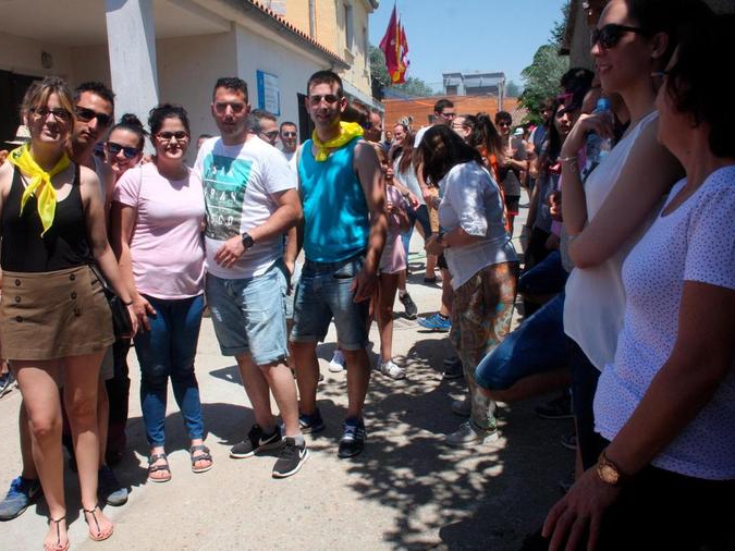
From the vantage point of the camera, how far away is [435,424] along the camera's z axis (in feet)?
13.5

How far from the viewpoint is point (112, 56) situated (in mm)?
6707

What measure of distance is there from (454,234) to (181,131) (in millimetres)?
1641

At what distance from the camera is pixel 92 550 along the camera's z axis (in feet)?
9.27

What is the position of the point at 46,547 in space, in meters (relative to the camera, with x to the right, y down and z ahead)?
(-1.48, 1.25, 2.80)

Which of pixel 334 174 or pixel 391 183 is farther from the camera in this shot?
pixel 391 183

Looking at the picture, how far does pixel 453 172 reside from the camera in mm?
3629

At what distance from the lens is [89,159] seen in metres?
3.19

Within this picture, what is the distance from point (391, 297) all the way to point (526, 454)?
1.80 metres

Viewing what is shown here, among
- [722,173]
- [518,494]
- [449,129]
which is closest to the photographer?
[722,173]

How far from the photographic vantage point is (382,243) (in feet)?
11.5

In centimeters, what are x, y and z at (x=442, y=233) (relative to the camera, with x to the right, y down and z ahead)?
(46, -26, 382)

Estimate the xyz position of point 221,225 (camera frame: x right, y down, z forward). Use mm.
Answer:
(-816, -277, 3432)

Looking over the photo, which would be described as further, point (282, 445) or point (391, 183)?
point (391, 183)

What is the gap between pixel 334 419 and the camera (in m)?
4.21

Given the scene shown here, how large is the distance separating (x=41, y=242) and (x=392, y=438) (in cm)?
233

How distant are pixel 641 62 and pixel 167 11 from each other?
300 inches

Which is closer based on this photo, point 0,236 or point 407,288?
point 0,236

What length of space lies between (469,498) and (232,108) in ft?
7.96

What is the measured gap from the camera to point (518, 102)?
28.1 m

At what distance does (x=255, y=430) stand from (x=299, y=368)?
0.46 metres

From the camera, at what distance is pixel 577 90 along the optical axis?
3.83 metres

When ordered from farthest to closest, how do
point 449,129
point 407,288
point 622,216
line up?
point 407,288, point 449,129, point 622,216
